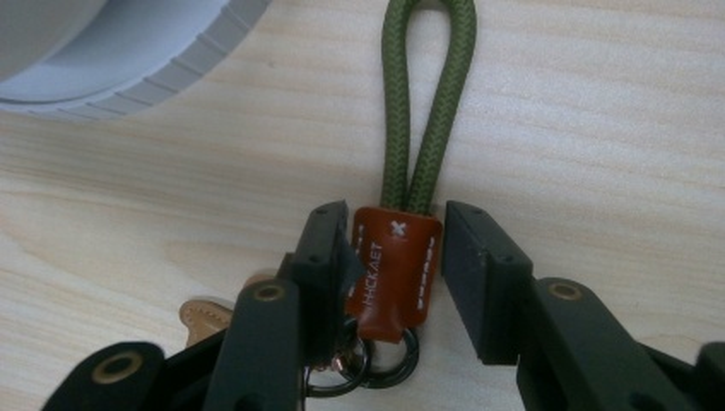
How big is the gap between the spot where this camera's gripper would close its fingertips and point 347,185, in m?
0.020

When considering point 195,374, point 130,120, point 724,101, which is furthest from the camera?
point 130,120

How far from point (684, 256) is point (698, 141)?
34 millimetres

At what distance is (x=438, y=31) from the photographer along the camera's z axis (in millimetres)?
112

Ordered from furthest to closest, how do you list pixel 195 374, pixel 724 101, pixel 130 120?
pixel 130 120 → pixel 724 101 → pixel 195 374

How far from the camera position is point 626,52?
0.106m

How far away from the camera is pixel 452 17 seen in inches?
4.25

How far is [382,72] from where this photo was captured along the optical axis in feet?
0.378

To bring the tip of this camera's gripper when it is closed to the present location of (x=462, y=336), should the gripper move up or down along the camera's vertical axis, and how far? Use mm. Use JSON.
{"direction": "down", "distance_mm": 36}

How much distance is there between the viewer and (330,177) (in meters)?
0.121

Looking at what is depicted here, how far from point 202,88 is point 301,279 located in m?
0.085

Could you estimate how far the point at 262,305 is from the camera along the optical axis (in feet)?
0.211

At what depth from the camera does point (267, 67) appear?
0.392 ft

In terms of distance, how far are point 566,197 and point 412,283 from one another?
5.4 cm

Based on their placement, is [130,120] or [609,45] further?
[130,120]

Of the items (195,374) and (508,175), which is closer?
(195,374)

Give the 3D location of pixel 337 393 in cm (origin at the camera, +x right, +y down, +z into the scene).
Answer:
(-0.8, 6.3, 12.4)

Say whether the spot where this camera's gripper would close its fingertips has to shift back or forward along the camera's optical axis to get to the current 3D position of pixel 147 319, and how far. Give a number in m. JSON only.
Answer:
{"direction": "forward", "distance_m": 0.022}

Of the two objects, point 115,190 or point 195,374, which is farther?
point 115,190

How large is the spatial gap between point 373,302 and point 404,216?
2.7 centimetres

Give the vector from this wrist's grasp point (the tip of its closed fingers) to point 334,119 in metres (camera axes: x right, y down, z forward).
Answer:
(-0.018, -0.034, 0.006)

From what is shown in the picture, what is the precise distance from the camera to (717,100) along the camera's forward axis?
0.105 meters

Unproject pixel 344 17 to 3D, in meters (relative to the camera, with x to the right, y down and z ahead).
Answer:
(-0.005, -0.058, 0.115)

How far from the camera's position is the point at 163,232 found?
0.427 feet

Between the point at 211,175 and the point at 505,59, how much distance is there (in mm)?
101

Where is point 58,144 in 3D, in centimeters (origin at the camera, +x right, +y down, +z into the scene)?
(-10.8, -2.2, 13.2)

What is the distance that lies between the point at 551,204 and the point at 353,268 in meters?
0.066
